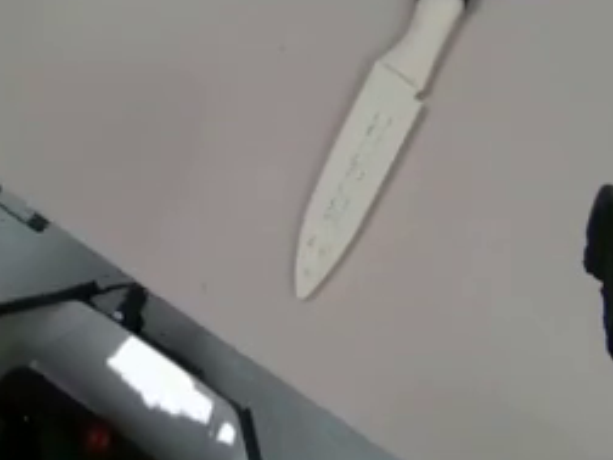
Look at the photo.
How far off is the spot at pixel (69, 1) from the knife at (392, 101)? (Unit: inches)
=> It comes to 6.0 inches.
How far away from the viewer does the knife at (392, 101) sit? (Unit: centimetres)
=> Looks like 33.5 centimetres.
